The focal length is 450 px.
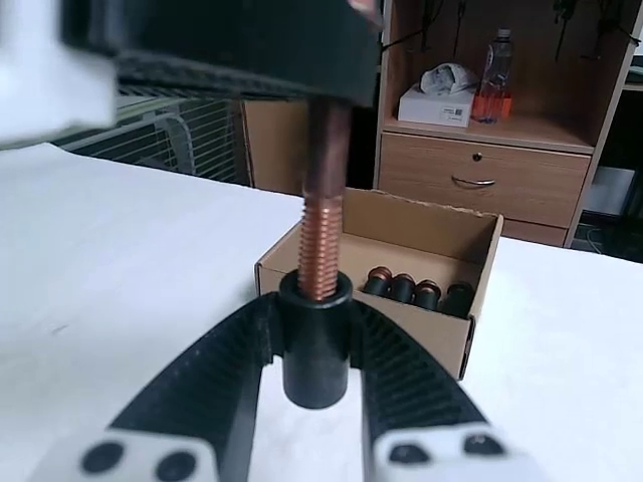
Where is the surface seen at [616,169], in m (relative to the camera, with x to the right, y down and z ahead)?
(1.120, -0.283, 1.783)

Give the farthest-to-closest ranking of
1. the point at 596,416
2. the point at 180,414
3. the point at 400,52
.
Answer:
the point at 400,52 > the point at 596,416 > the point at 180,414

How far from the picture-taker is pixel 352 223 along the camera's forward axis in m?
0.449

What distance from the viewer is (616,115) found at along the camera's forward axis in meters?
1.632

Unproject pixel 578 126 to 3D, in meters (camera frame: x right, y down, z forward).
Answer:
(0.641, -0.299, 1.179)

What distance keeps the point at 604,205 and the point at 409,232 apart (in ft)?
5.934

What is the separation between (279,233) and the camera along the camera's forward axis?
46.7 cm

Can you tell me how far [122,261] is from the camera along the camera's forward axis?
0.413m

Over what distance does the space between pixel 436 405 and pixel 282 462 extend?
0.181 m

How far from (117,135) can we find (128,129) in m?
0.027

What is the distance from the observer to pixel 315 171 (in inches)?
4.44

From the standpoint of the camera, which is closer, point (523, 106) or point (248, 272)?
point (248, 272)

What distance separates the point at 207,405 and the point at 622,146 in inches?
77.92

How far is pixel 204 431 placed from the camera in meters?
0.082

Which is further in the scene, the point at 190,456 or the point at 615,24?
the point at 615,24

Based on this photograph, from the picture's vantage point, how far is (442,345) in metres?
0.282

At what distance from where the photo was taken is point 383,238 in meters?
0.442
